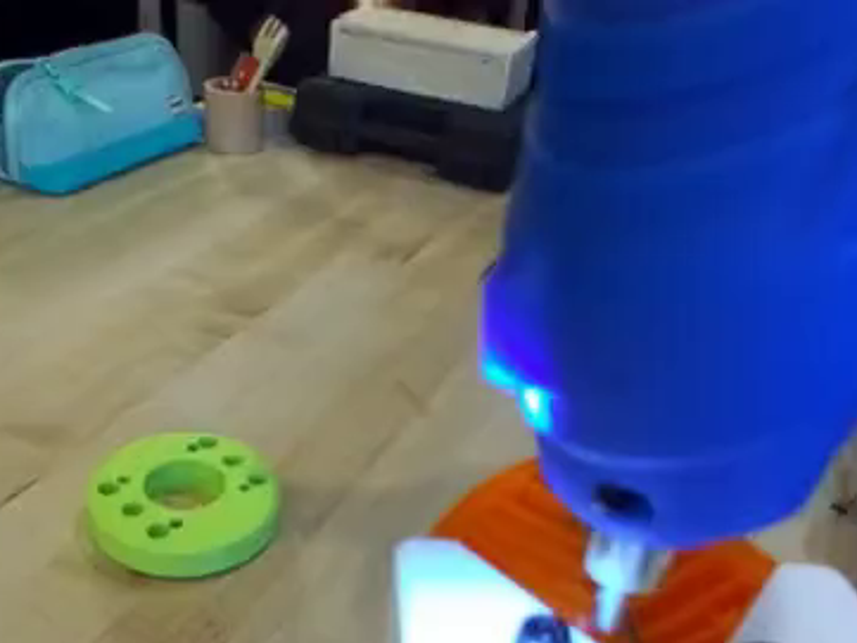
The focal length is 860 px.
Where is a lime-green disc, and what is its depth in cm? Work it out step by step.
Pixel: (186, 487)
Edges: (89, 505), (278, 505)
Apparent span = 278 - 89 = 189 px
Real span ~ 8.6 cm
Distance from the camera = focal length * real span / apparent span = 860 * 8.6 / 189 = 39.1 cm
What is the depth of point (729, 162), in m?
0.079
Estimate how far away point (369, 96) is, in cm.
83.6
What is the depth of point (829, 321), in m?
0.088
